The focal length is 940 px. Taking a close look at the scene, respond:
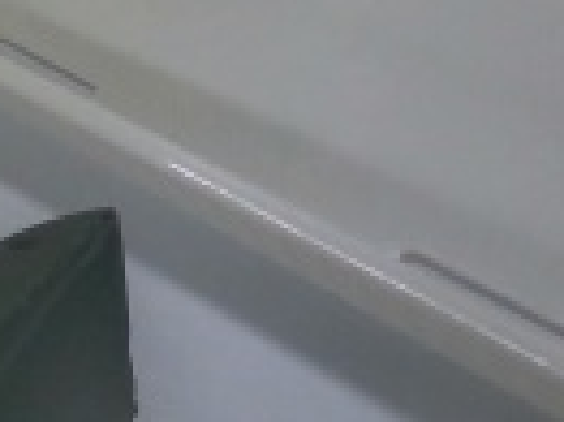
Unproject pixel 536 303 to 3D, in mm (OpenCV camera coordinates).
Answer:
(45, 16, 162)

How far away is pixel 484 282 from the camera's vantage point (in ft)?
0.547

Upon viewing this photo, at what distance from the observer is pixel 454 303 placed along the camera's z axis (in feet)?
0.527

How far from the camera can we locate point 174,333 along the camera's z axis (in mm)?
180

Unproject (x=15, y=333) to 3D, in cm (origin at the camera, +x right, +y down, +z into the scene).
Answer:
(-2.1, 1.0, 8.0)

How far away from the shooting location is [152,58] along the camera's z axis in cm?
21.1

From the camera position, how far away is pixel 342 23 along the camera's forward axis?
20.1cm

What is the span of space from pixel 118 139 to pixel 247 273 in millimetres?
36

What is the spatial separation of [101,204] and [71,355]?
0.112 m

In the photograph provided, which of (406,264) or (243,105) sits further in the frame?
(243,105)

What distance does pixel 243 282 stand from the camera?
0.181 metres

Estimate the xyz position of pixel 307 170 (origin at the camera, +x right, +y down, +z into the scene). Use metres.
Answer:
(0.006, -0.008, 0.187)

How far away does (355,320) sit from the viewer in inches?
6.74

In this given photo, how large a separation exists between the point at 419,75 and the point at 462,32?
0.044 feet

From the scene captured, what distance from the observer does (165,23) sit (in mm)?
214

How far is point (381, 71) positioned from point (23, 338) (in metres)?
0.126

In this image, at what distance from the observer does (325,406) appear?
0.166m

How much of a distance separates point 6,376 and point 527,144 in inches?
4.85

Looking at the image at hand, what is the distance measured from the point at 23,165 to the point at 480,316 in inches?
4.12
